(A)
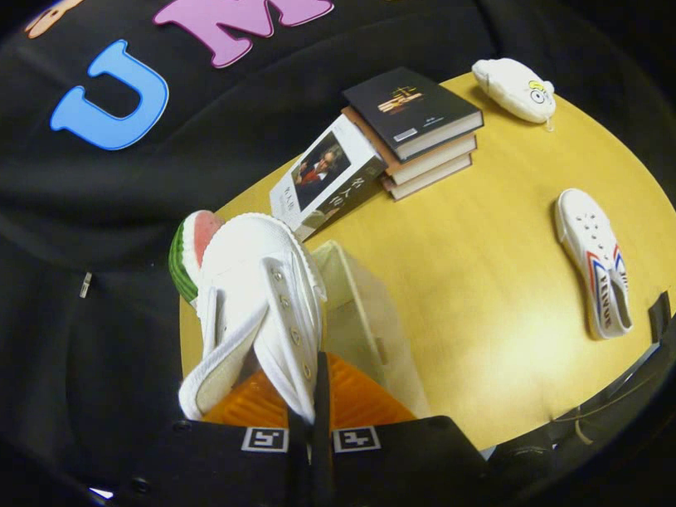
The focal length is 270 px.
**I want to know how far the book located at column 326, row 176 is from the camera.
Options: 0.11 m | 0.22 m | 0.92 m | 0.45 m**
0.45 m

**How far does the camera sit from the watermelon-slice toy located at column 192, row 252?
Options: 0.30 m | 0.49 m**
0.49 m

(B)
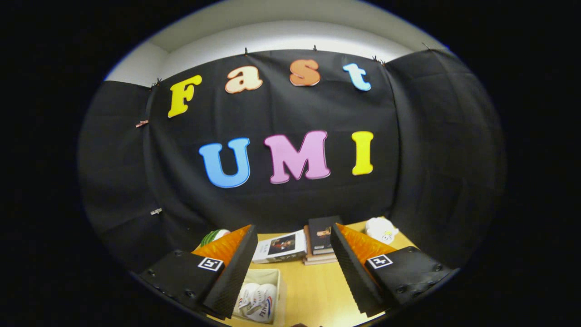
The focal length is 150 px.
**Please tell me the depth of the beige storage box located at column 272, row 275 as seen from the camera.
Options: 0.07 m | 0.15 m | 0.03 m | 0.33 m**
0.33 m

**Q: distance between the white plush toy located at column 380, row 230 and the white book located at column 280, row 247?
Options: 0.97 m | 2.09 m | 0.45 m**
0.45 m

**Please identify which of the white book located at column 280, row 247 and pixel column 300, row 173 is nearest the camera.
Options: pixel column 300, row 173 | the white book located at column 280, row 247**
the white book located at column 280, row 247

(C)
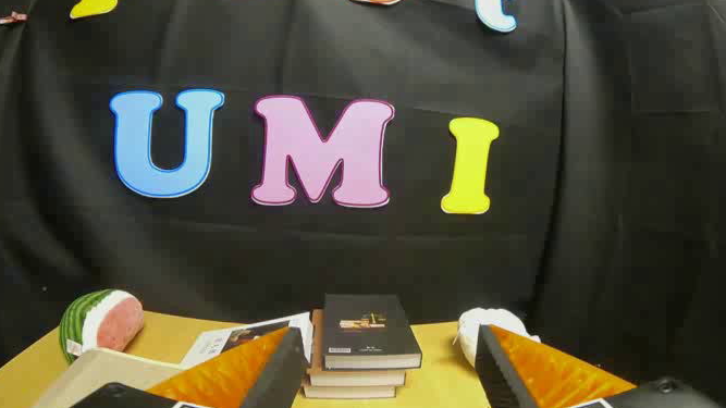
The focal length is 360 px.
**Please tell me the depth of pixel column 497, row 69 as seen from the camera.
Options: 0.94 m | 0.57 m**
0.94 m

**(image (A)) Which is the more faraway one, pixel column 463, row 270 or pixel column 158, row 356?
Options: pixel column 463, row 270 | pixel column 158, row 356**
pixel column 158, row 356

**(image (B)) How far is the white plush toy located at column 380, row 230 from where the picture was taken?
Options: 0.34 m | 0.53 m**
0.53 m

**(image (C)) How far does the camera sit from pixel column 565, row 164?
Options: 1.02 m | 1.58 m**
1.02 m

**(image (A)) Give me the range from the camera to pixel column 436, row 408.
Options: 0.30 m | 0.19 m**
0.30 m

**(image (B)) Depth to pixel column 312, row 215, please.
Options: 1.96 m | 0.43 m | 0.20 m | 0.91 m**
0.91 m

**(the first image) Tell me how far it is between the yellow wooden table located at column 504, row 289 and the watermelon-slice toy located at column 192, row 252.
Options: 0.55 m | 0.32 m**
0.55 m

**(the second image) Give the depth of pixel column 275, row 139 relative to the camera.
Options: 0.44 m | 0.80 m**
0.80 m

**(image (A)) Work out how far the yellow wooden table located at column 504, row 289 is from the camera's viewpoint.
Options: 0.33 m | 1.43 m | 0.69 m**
0.33 m

